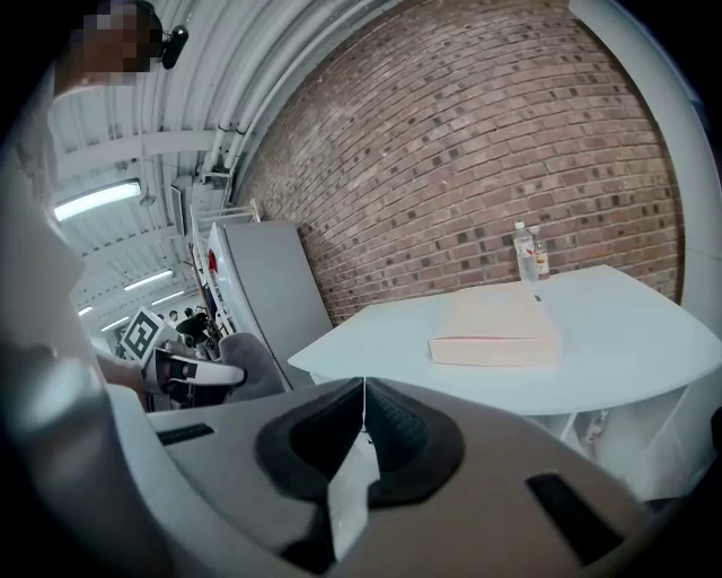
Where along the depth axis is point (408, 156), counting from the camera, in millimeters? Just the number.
658
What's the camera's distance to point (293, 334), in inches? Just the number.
40.8
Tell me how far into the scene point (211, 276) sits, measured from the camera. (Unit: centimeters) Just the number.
108.3
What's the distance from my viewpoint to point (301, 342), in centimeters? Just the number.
106.8
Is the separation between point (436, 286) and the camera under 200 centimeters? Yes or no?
Yes.
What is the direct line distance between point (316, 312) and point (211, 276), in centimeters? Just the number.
91.3
